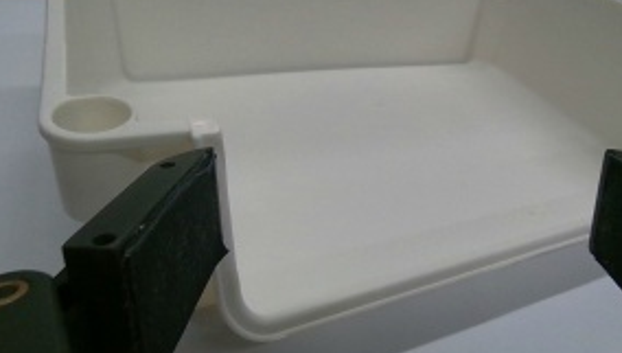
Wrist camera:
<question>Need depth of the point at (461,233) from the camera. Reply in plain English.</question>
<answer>The point at (461,233) is at a depth of 8.1 in.</answer>
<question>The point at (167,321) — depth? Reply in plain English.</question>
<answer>The point at (167,321) appears at a camera distance of 3.0 in.</answer>
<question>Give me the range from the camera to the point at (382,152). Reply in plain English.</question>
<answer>The point at (382,152) has a depth from the camera of 9.8 in.</answer>
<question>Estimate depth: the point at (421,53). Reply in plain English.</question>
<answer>From the lens, the point at (421,53) is about 13.3 in away.</answer>
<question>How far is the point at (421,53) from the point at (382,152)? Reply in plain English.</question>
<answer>The distance of the point at (421,53) from the point at (382,152) is about 4.9 in.</answer>
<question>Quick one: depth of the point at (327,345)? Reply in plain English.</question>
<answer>In this image, the depth of the point at (327,345) is roughly 6.3 in.</answer>
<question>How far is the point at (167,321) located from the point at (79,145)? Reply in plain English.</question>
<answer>The point at (167,321) and the point at (79,145) are 1.5 in apart.</answer>
